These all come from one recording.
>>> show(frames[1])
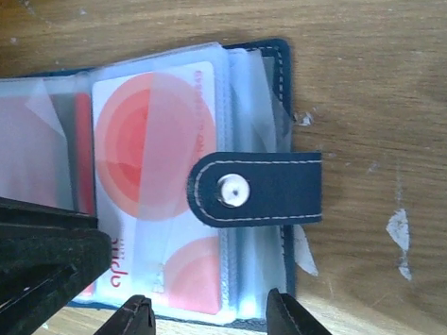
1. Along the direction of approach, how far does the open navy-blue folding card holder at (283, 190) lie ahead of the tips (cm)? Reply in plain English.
That'd be 2.7 cm.
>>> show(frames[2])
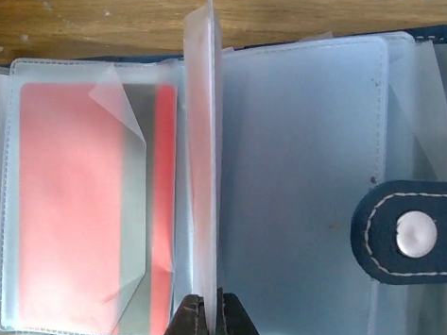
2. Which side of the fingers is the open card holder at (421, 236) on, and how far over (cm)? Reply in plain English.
Should be 4.2 cm to the right.
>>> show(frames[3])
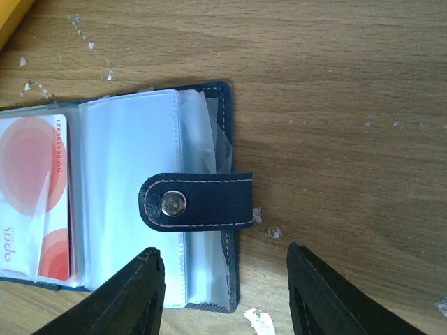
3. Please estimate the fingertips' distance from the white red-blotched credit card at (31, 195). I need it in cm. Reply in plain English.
That's about 11.6 cm.
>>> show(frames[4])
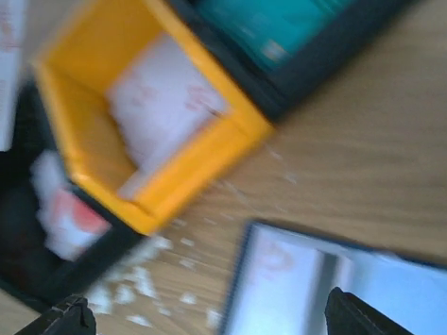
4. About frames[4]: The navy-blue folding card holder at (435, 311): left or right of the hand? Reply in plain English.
Right for the navy-blue folding card holder at (435, 311).
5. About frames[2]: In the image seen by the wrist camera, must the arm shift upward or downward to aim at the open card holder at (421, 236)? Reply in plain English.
I'd say up.
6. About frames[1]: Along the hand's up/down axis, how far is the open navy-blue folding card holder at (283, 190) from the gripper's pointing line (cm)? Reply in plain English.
You need 2.3 cm up.
